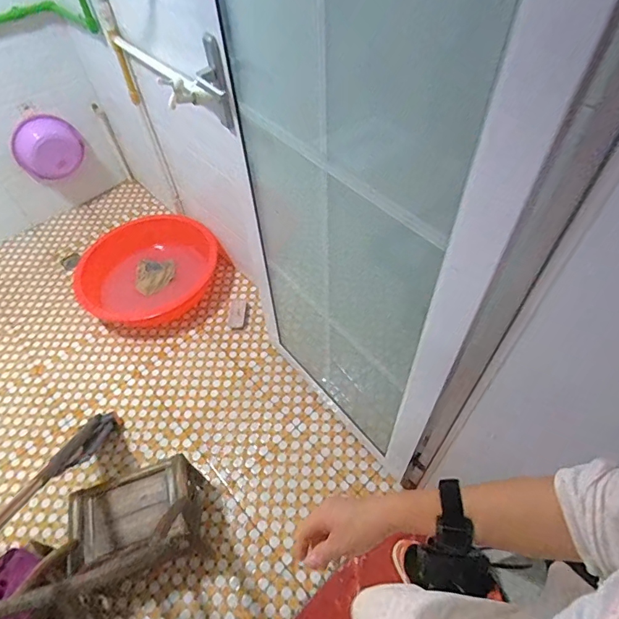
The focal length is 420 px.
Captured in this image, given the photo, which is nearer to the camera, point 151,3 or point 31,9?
point 151,3

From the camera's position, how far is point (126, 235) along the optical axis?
1.860 meters

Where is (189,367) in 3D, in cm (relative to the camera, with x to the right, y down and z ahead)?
(-46.9, 22.7, 165.9)

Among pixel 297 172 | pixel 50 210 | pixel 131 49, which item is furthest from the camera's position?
pixel 50 210

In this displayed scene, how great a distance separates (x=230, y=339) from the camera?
1.708 m

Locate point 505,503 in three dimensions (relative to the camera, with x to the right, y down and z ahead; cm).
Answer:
(19.4, 19.3, 42.4)

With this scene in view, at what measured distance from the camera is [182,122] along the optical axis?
1444mm

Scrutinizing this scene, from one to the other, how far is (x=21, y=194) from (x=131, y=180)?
0.528 m

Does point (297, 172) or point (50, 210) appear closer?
point (297, 172)

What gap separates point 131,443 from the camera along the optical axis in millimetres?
1490

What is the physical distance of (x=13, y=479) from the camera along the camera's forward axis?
4.676 ft

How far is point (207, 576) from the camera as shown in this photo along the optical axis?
1.235 meters

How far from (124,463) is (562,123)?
4.996 feet

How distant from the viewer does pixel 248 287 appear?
6.000ft

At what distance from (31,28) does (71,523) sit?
1892 mm

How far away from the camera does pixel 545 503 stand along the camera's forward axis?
411mm

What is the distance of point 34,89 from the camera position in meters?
1.859

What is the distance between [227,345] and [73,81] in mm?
1423

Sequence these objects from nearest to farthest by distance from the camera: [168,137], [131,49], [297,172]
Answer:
[297,172], [131,49], [168,137]

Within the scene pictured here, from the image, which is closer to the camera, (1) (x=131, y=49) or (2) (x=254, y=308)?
(1) (x=131, y=49)

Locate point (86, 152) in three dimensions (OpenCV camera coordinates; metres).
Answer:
(-1.129, -0.792, 2.139)

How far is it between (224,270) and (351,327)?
66.4 centimetres

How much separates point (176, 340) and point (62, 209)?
108.9 centimetres
